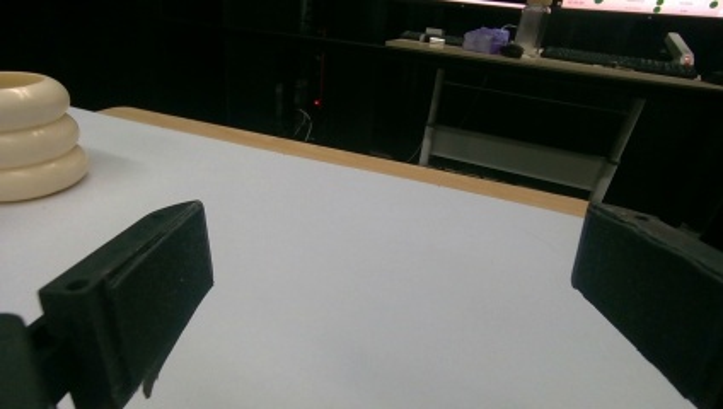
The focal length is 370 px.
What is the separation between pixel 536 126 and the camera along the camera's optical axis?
5.122ft

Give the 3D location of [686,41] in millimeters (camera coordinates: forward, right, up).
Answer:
(1295, 1143, 571)

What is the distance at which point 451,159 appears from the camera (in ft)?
5.930

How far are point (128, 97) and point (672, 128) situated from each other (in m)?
2.103

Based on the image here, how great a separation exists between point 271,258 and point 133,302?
236 millimetres

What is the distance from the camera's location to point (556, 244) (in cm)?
34.0

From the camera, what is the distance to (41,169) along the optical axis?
1.094ft

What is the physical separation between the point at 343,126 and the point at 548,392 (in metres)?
1.763

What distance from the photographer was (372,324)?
0.243 m

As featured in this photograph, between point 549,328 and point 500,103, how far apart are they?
1.500 metres

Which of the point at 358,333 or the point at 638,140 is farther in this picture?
the point at 638,140

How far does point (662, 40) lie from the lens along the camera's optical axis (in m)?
1.316

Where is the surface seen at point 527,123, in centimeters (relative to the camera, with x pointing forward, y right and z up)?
(156.8, 70.9, 34.3)

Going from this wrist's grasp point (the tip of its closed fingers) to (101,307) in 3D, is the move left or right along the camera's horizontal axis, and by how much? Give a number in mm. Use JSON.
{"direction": "left", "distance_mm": 49}

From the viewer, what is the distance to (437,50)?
1123 mm

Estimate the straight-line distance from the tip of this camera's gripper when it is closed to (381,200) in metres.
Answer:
0.279

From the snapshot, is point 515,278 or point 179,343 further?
point 515,278

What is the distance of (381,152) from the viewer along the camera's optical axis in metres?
1.765

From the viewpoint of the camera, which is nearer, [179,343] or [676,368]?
[676,368]

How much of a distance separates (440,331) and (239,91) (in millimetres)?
1453

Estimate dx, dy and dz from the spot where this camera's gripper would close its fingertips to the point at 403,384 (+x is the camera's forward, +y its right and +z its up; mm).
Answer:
(94, 15, -94)

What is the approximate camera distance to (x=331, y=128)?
1.997 metres

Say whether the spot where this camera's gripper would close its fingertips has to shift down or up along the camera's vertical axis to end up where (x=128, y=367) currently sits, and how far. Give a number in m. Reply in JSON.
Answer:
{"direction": "down", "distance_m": 0.021}

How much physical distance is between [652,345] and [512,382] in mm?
162

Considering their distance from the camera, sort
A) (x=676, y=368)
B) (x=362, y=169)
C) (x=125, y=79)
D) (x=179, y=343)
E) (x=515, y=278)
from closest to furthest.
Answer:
(x=676, y=368) → (x=179, y=343) → (x=515, y=278) → (x=362, y=169) → (x=125, y=79)

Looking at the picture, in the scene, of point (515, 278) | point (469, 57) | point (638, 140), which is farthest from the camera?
point (638, 140)

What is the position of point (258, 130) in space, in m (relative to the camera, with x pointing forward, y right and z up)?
(1.598, -0.441, 0.319)
